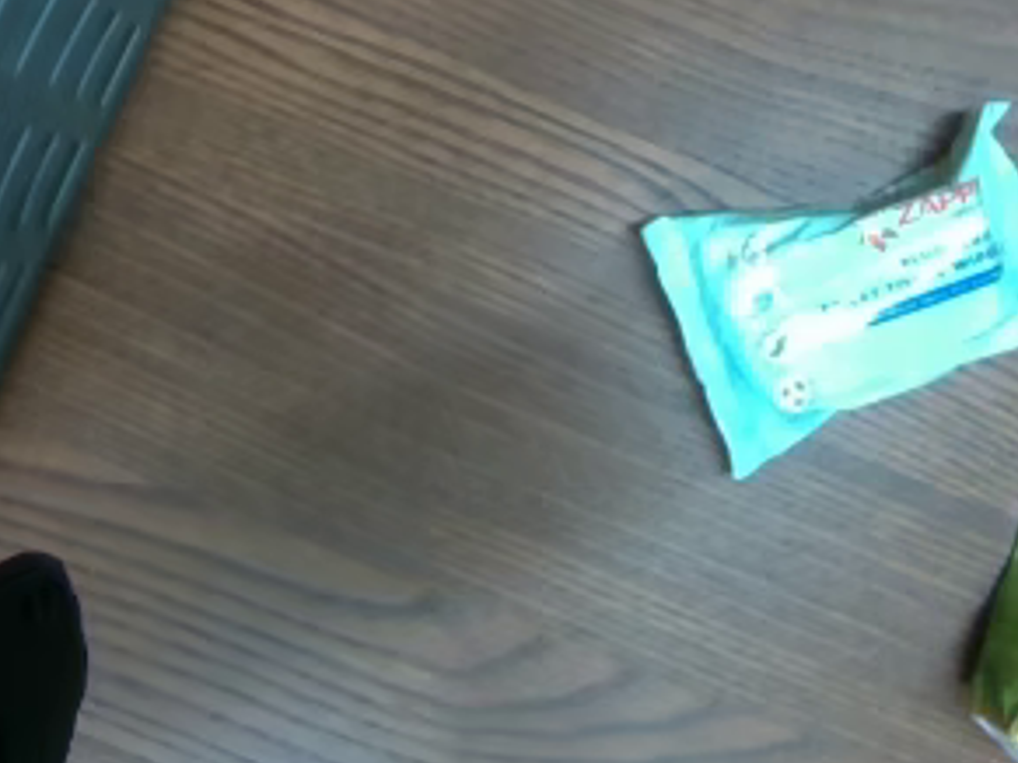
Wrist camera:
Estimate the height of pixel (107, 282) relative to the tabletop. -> 0.0 cm.
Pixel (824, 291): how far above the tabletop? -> 3.0 cm.
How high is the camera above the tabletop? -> 37.5 cm.
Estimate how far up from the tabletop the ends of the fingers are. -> 27.8 cm.
